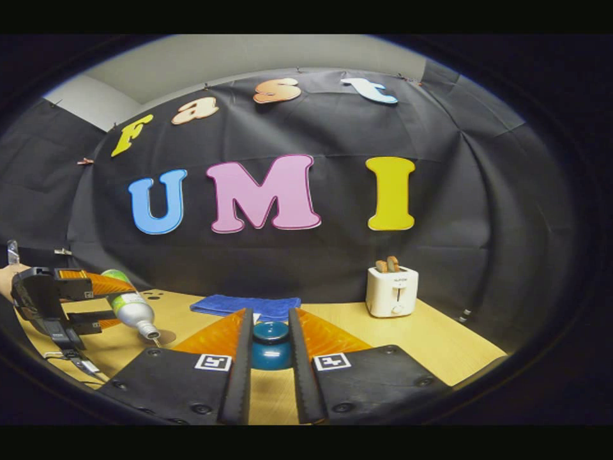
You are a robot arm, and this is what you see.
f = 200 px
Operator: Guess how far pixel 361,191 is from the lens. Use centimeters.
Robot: about 57.0 centimeters
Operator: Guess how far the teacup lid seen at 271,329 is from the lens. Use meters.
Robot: about 0.112 meters
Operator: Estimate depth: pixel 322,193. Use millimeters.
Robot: about 580 millimeters
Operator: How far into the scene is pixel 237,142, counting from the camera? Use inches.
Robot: about 22.4 inches
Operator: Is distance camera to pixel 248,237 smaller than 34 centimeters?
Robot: no
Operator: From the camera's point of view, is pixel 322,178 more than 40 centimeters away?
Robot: yes
